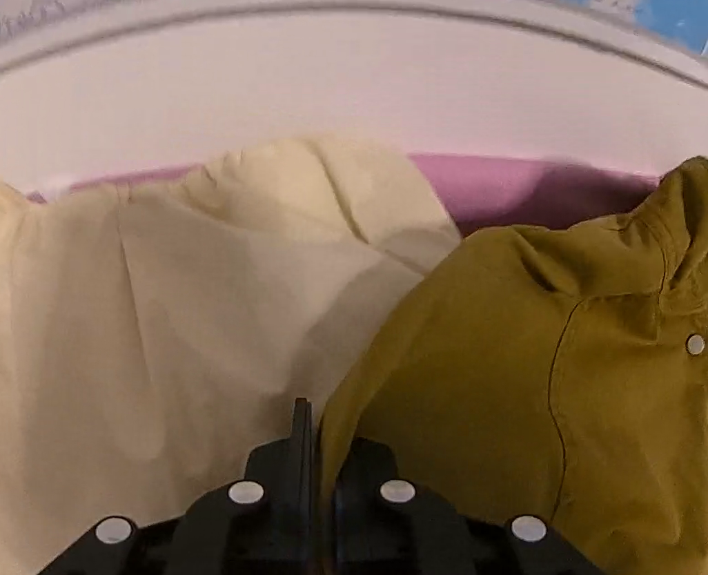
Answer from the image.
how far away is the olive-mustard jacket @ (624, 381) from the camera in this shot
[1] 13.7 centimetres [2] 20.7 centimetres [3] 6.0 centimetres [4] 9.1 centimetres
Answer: 1
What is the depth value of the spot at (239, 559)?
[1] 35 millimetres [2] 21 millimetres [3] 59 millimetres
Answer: 3
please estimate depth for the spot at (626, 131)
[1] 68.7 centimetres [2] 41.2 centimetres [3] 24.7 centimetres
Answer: 3
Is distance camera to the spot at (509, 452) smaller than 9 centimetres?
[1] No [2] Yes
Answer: 1
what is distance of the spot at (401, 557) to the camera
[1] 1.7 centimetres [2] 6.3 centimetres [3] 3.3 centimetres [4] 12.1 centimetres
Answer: 2
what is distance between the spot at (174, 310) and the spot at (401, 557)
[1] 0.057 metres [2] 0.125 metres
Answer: 2
